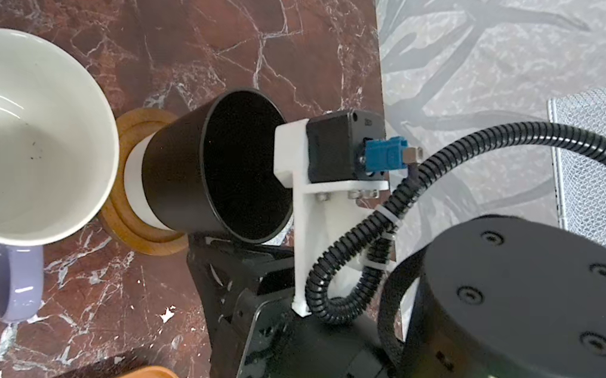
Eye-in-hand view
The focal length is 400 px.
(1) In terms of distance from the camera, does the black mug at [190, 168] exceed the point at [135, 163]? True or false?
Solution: false
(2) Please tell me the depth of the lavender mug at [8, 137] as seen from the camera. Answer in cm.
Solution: 21.9
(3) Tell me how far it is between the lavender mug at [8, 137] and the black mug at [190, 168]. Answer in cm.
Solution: 11.8
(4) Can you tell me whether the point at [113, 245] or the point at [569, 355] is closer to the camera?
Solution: point at [569, 355]
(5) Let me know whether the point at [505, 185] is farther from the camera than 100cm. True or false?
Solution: false
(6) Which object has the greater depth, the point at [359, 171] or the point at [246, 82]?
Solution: point at [246, 82]
